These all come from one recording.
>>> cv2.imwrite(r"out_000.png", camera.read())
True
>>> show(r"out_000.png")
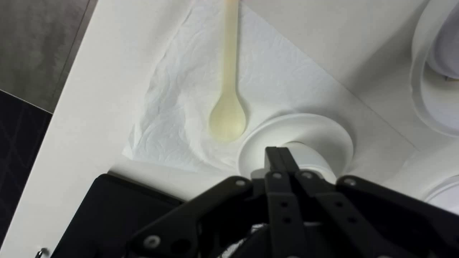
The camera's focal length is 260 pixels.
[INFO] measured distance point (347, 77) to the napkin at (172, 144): 7.1 inches
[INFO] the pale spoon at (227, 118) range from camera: 10.1 inches
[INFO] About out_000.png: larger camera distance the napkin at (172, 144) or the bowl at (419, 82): the napkin
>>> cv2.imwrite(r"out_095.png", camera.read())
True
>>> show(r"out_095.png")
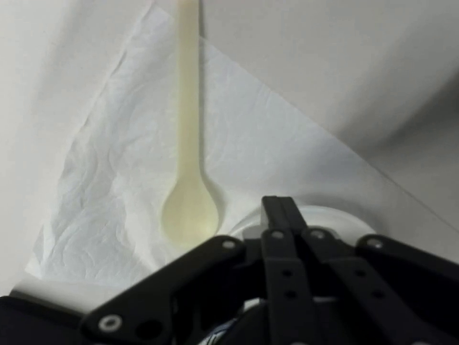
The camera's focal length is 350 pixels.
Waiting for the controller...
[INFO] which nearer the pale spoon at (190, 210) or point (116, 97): point (116, 97)
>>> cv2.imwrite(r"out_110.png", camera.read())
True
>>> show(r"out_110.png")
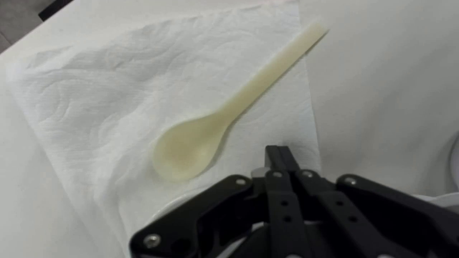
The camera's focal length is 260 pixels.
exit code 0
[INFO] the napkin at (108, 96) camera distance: 6.5 inches
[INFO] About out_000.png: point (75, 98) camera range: 9.7 inches
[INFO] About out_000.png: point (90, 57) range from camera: 8.7 inches
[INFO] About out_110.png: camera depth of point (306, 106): 7.2 inches
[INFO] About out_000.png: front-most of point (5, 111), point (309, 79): point (309, 79)
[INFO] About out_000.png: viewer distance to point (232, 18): 8.0 inches
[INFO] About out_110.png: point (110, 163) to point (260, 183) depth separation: 1.8 inches
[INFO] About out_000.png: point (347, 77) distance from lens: 9.3 inches
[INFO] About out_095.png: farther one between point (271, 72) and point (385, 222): point (385, 222)
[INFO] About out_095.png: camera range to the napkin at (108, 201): 8.4 inches
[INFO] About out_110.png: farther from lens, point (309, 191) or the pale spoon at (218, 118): the pale spoon at (218, 118)
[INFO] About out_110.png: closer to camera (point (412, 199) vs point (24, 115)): point (412, 199)
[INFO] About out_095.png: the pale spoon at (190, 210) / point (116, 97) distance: 3.2 inches
